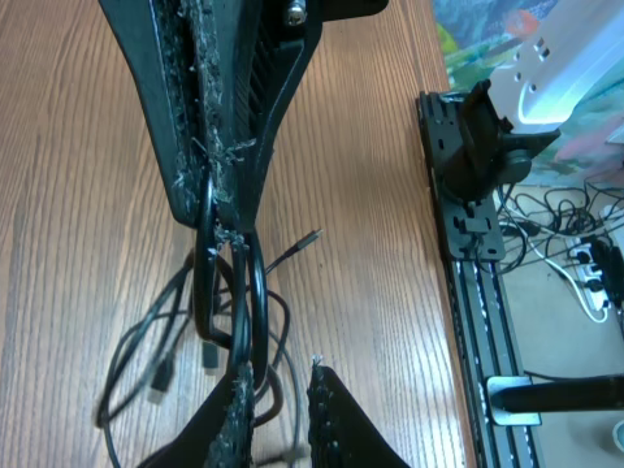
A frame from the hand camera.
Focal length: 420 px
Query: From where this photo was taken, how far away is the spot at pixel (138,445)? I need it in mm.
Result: about 376 millimeters
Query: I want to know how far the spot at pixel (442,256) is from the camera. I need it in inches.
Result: about 20.2 inches
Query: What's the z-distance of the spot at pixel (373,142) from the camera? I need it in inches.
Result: about 22.3 inches
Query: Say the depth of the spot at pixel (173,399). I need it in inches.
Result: about 15.6 inches
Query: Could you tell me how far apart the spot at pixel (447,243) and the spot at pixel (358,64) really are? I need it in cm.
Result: about 30.2 centimeters
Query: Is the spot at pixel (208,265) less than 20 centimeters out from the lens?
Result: yep
